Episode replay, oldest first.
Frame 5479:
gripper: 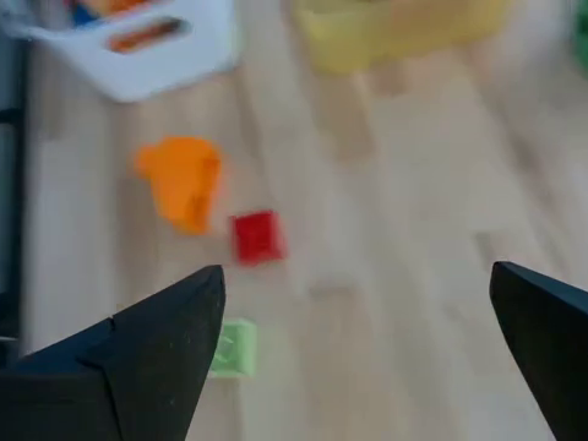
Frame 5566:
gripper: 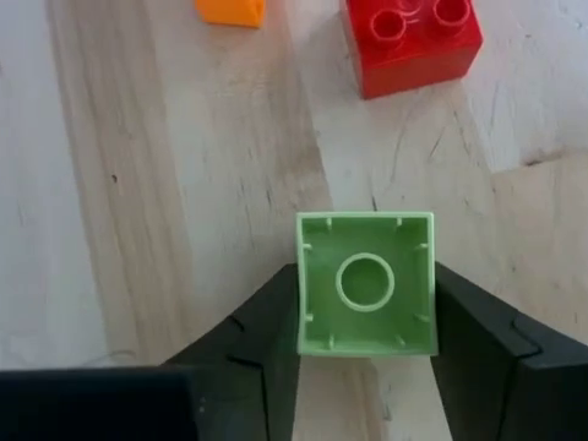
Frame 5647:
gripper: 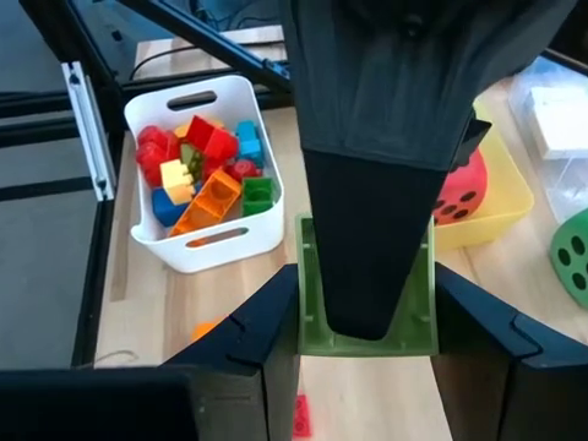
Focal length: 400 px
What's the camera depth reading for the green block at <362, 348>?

0.089 m.

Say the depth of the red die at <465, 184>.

0.354 m.

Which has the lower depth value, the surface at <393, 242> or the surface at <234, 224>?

The surface at <393, 242>.

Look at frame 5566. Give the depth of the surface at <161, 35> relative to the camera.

0.128 m.

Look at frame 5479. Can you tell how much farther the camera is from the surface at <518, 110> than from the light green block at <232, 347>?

0.048 m.

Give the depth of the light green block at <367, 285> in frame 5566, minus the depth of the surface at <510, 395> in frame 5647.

0.033 m.

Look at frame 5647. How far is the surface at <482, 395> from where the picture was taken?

0.067 m.

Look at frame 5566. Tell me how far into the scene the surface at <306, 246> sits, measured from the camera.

0.092 m.

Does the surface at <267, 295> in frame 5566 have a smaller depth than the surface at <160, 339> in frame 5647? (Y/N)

Y.

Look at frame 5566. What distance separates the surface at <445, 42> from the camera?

0.099 m.

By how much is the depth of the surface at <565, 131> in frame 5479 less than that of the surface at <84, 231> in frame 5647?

1.197 m.

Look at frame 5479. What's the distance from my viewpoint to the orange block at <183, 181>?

0.281 m.

